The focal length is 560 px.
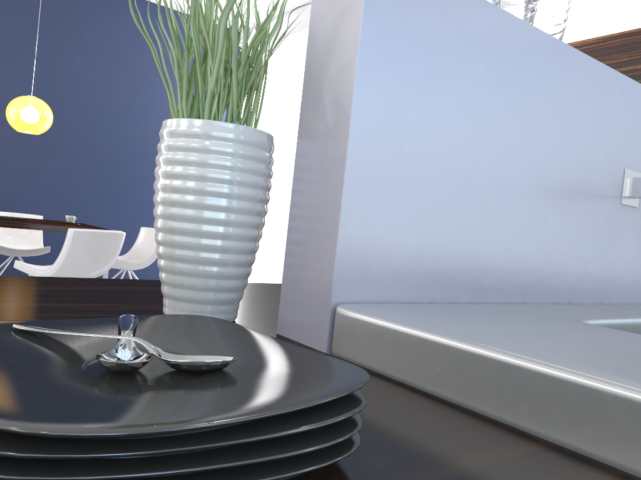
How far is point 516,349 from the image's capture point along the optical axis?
44 cm

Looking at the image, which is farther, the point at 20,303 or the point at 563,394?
the point at 20,303

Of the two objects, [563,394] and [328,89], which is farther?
[328,89]

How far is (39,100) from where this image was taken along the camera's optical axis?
183 inches

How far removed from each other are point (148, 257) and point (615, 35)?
167 inches

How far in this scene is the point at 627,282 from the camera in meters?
1.00

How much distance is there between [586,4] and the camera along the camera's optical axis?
13.0 ft

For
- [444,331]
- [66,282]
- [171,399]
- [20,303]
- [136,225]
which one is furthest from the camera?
[136,225]

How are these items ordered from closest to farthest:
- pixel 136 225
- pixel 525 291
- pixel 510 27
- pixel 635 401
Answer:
pixel 635 401
pixel 510 27
pixel 525 291
pixel 136 225

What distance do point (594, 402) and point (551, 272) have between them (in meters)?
0.52

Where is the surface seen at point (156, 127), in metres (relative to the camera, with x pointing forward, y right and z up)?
(6.90, -2.04, 1.40)

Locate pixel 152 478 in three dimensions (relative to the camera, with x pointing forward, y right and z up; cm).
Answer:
(25, -7, -11)

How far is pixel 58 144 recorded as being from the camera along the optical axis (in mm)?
6255

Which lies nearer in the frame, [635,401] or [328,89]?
[635,401]

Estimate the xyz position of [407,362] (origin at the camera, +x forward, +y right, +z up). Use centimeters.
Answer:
(50, 8, -11)

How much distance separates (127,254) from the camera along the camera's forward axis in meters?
5.57

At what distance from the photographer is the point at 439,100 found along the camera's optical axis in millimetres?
672

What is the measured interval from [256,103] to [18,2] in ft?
21.4

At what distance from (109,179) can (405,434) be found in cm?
680

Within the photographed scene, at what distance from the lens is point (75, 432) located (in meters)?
0.21

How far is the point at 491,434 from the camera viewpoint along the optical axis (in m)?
0.40

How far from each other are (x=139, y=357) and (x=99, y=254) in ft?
12.8

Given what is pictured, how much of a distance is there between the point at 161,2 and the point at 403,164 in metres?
6.98
